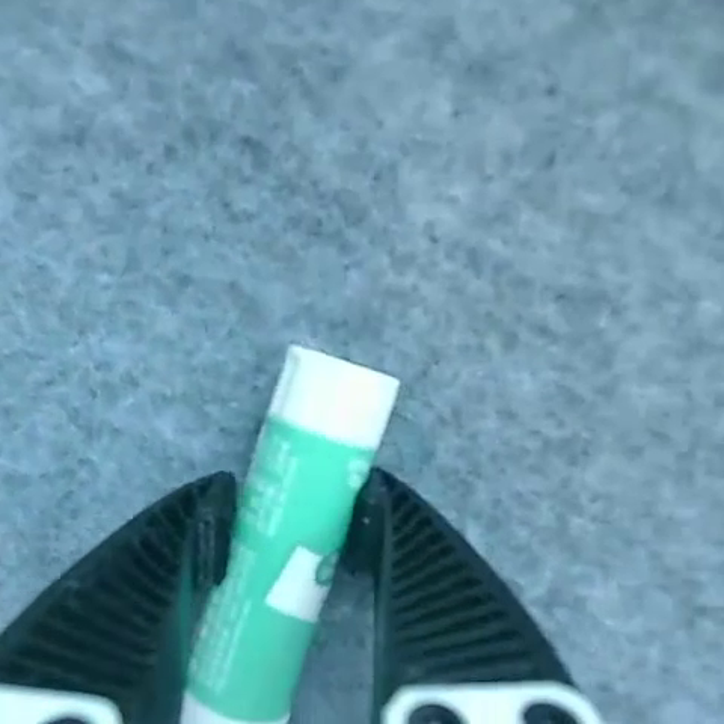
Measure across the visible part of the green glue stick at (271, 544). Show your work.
Real size ≈ 1.8 cm
Endpoints: (234, 532), (335, 565)
Size in pixels = √((335 - 234)² + (565 - 532)²) = 106 px
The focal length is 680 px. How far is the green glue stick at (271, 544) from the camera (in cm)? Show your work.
Distance from the camera = focal length · real size / size in pixels = 680 · 1.8 / 106 = 11.5 cm
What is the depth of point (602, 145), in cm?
11.6
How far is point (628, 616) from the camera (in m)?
0.115
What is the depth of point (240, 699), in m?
0.110
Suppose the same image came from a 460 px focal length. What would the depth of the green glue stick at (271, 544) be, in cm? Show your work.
Distance from the camera = focal length · real size / size in pixels = 460 · 1.8 / 106 = 7.8 cm
